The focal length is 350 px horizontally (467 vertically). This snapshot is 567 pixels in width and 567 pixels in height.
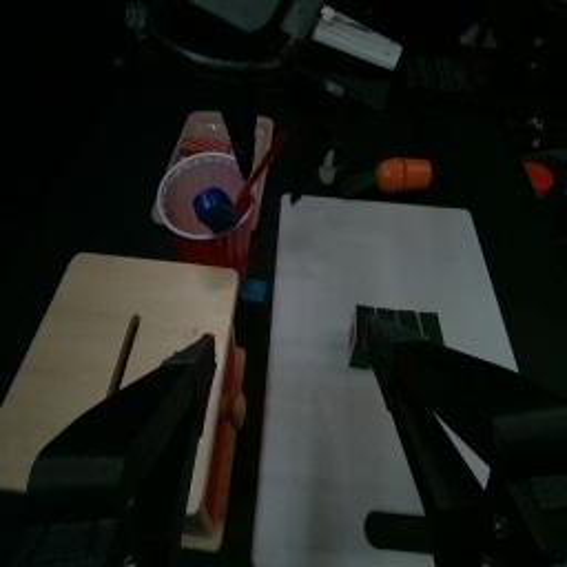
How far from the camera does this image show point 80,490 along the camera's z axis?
68 millimetres

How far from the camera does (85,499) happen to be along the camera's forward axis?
68 millimetres

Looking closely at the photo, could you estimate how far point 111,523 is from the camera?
0.225 ft

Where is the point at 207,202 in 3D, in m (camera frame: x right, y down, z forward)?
(-0.064, -0.052, 0.286)

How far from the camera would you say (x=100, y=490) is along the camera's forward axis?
0.225ft

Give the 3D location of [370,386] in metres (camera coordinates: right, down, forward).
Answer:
(0.089, 0.078, 0.358)

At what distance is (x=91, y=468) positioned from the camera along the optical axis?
7.0 cm

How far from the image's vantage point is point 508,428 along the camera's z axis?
7.3cm

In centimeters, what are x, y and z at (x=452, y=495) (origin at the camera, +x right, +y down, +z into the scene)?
(5.0, 4.7, 10.2)

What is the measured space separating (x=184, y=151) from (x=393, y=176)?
316 millimetres

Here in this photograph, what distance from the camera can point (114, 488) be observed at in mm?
68

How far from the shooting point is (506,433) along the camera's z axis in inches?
2.85

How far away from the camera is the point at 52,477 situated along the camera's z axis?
2.72 inches
